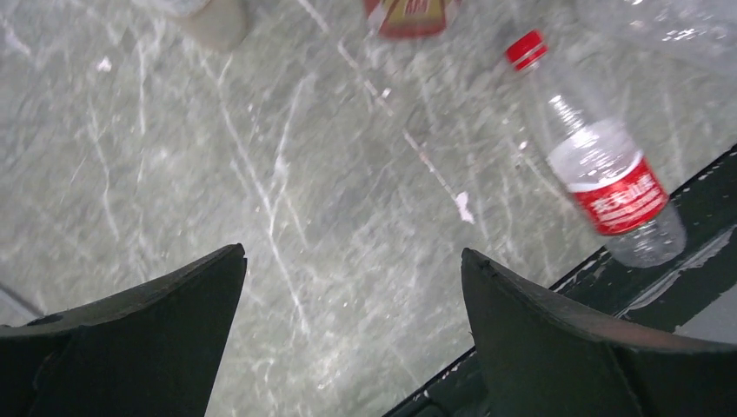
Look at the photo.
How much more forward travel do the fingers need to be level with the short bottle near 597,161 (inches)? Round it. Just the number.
6
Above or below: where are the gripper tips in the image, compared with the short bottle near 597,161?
Below
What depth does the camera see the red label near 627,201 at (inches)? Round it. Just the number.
12
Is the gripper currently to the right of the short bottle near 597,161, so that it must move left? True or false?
False
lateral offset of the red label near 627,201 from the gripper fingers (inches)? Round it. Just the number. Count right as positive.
+9
